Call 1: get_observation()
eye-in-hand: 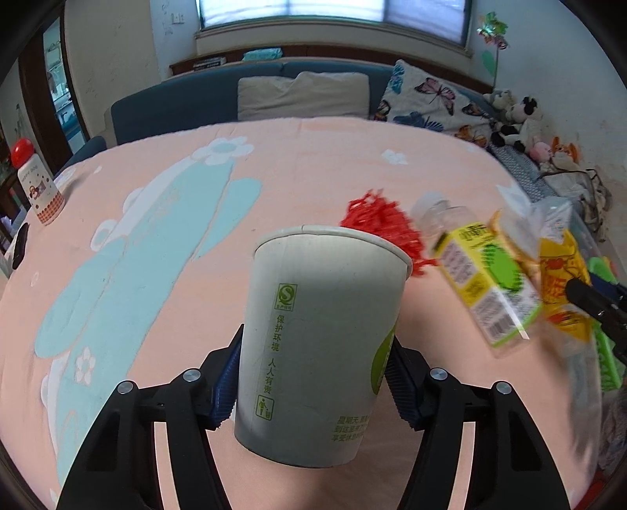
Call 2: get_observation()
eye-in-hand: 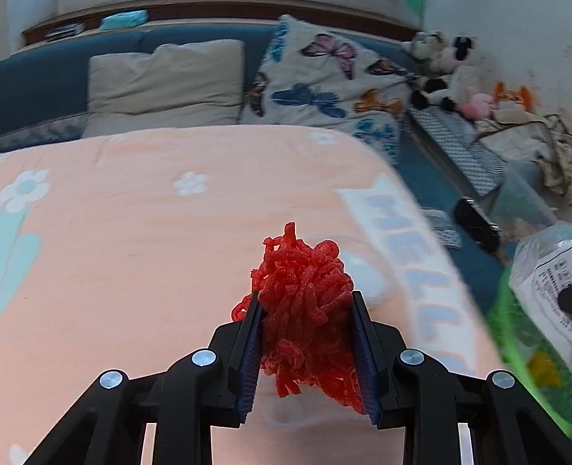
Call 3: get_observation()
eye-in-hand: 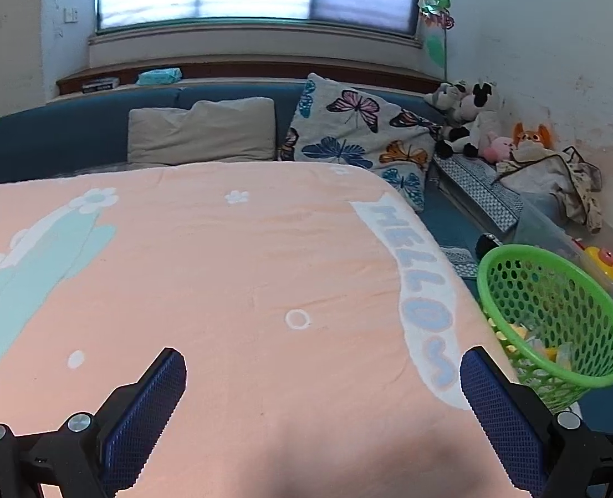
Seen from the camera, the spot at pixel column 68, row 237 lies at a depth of 42 cm.
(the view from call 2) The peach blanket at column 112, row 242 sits 29 cm from the camera.
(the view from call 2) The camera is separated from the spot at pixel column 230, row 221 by 33 cm.
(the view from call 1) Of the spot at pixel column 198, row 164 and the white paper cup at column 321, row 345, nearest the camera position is the white paper cup at column 321, row 345.
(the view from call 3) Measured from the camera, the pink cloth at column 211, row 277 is 38 cm away.
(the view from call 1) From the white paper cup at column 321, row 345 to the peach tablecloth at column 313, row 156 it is 29 cm.
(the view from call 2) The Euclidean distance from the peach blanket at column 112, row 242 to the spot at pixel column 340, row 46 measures 102 cm.
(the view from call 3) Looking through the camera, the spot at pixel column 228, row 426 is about 24 cm away.
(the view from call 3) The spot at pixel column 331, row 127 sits 121 cm from the camera.
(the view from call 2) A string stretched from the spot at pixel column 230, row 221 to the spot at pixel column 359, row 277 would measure 15 cm.
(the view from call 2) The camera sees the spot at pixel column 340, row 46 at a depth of 96 cm.
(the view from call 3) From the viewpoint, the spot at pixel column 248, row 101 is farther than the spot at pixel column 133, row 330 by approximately 90 cm.
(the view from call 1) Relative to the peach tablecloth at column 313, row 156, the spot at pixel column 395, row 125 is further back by 8 cm.
